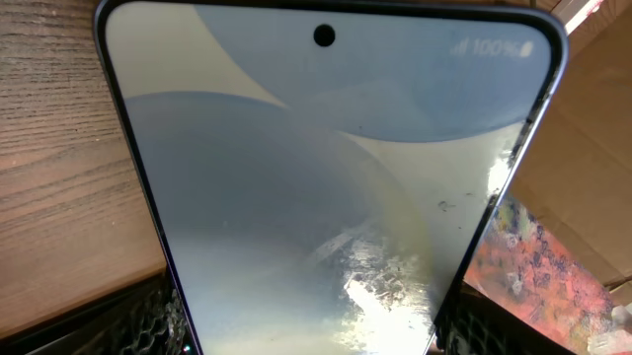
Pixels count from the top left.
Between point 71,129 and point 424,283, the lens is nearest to point 424,283.
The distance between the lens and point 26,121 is 5.1 inches.
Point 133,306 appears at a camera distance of 2.7 inches.
